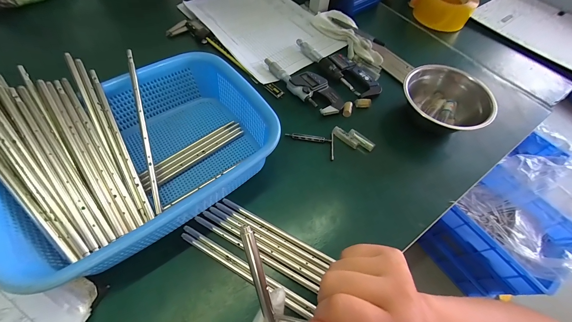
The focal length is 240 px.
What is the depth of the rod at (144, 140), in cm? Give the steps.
Endpoints: (128, 49), (159, 214)
Actual size ≈ 20.6 cm
Size in pixels = √((159 − 128)² + (214 − 49)²) = 168 px
Depth = focal length × actual size ÷ size in pixels = 240 × 20.6 ÷ 168 = 29.4 cm
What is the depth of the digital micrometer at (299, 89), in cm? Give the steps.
Endpoints: (266, 58), (340, 110)
Actual size ≈ 15.4 cm
Size in pixels = √((340 − 266)² + (110 − 58)²) = 90 px
Depth = focal length × actual size ÷ size in pixels = 240 × 15.4 ÷ 90 = 41.1 cm
